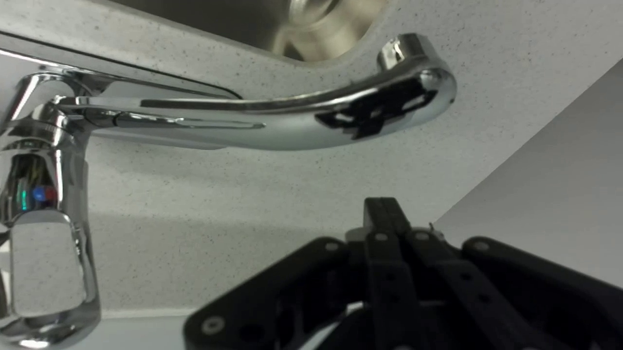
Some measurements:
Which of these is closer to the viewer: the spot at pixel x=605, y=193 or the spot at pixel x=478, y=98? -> The spot at pixel x=478, y=98
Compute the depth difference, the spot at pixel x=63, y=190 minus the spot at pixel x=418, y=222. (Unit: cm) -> -31.2 cm
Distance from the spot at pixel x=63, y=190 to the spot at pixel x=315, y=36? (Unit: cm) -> 19.5 cm
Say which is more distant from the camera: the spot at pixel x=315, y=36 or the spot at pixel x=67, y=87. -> The spot at pixel x=315, y=36
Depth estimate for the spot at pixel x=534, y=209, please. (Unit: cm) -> 49.3 cm
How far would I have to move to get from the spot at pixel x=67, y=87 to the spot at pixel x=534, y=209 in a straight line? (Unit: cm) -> 54.2 cm
